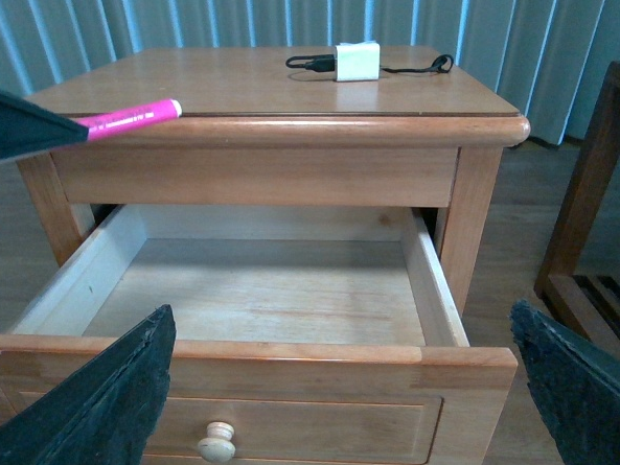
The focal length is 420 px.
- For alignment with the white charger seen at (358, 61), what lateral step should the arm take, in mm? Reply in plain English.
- My estimate is 49 millimetres to the right.
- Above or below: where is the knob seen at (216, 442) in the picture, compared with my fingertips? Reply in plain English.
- The knob seen at (216, 442) appears below the fingertips in the picture.
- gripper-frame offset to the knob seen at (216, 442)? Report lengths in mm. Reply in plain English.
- The fingertips will meet the knob seen at (216, 442) after a gripper-frame move of 65 millimetres to the left, 190 millimetres down and 86 millimetres forward.
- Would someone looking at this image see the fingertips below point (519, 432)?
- No.
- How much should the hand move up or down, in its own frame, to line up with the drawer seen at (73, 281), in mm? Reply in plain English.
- The TCP, moving up or down in gripper coordinates to center on the drawer seen at (73, 281), needs to go 175 millimetres down.
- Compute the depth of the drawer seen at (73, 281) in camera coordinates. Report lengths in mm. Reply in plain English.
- 391 millimetres, roughly.
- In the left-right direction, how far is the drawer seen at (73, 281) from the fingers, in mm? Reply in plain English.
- Probably 227 millimetres to the left.
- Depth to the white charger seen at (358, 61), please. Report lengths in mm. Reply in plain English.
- The camera is 450 millimetres from the white charger seen at (358, 61).
